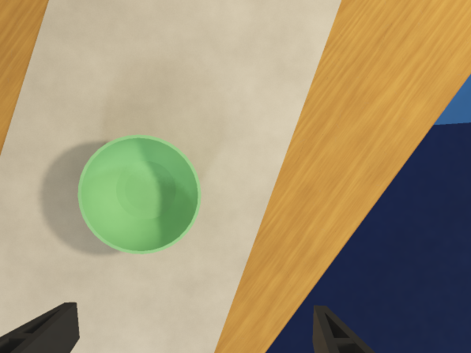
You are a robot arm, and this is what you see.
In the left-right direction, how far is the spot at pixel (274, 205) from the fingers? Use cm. right: 3.8 cm
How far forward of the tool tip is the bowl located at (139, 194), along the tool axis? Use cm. ~30.4 cm
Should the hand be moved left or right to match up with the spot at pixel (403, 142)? right
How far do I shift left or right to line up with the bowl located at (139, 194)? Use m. left: 0.104 m
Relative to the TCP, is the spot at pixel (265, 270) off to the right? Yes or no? yes
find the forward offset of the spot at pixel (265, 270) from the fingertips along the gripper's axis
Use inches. ~12.5 in
